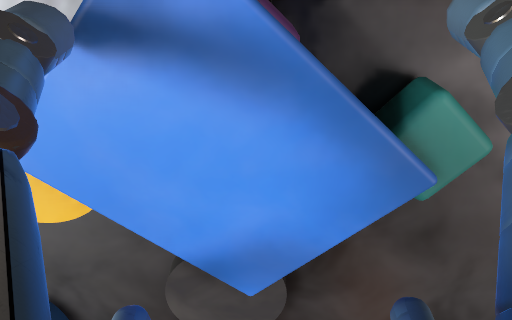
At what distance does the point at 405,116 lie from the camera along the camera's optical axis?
187 millimetres

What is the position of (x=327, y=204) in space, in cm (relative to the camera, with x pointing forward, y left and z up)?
(20.0, -3.9, -2.4)

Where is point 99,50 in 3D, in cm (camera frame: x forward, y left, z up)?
(15.2, 6.5, 4.5)

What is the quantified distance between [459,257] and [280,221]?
0.154 m

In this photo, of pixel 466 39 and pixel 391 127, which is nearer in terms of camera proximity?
pixel 466 39

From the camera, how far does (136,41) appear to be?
149 millimetres

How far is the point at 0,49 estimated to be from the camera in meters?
0.094

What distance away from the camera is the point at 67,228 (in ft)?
0.843

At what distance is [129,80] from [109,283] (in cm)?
18.7

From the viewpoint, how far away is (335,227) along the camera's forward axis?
210mm

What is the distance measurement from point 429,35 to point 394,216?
0.120 m

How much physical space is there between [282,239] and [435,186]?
0.091 m

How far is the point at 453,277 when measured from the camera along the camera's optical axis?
280mm

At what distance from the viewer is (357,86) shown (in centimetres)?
21.0

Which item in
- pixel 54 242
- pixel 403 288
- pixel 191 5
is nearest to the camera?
pixel 191 5

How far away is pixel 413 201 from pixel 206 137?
15.3cm

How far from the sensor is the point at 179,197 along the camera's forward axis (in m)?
0.201

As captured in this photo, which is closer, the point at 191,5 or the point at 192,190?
the point at 191,5

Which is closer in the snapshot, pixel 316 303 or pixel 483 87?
pixel 483 87

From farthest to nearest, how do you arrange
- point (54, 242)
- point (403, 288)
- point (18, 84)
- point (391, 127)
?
point (403, 288) → point (54, 242) → point (391, 127) → point (18, 84)

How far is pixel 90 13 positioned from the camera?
5.64 inches

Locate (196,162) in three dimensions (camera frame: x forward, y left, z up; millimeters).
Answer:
(186, 30, -1)
